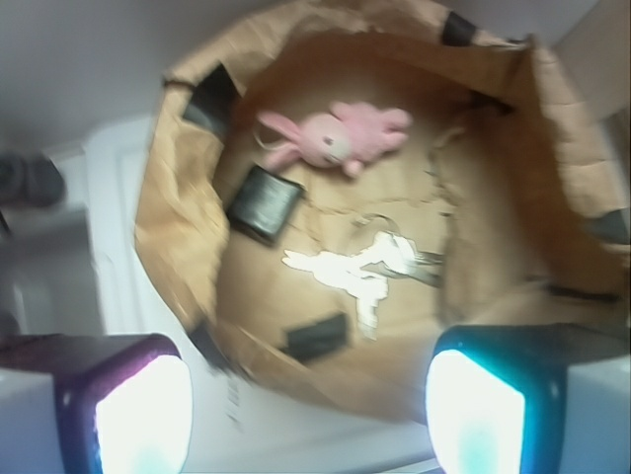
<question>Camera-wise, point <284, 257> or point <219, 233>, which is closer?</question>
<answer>point <219, 233></answer>
